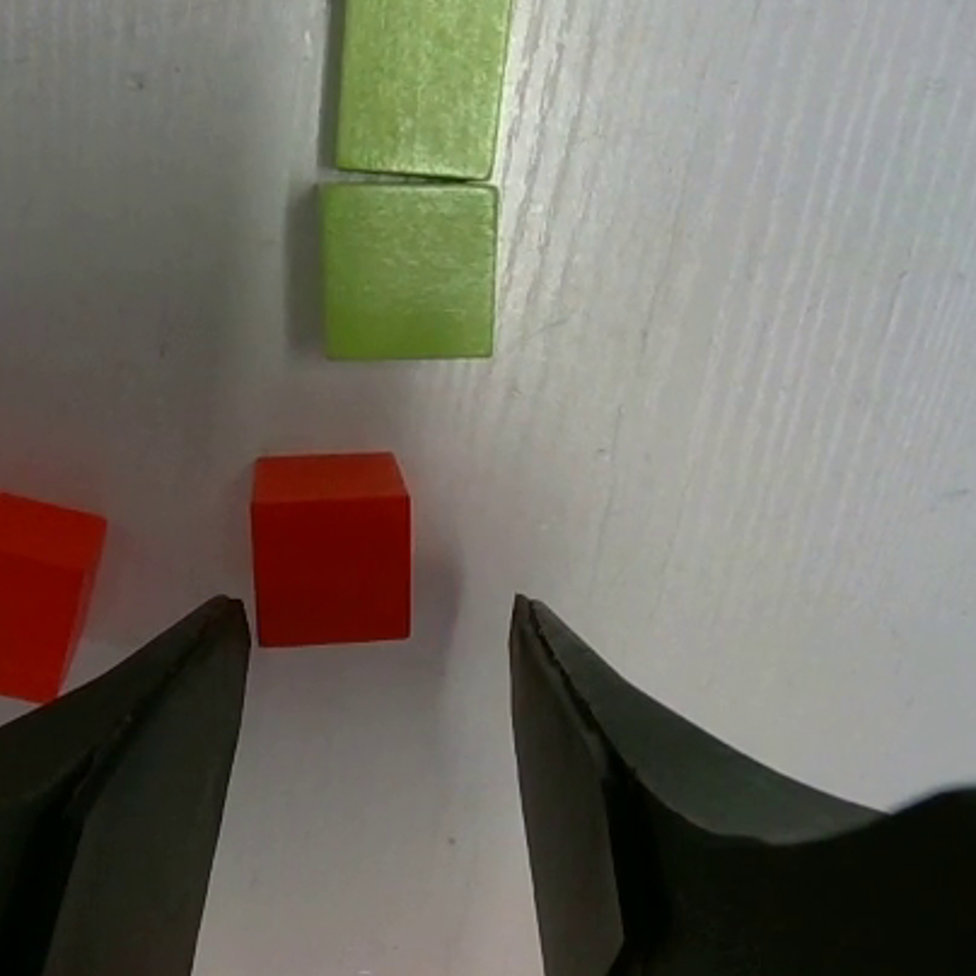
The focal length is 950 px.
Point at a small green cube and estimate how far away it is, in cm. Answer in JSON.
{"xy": [407, 247], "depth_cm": 13.6}
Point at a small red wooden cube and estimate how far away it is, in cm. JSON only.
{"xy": [327, 513], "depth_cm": 14.7}
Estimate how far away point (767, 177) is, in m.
0.16
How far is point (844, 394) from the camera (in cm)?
17.8
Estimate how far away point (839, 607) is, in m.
0.19
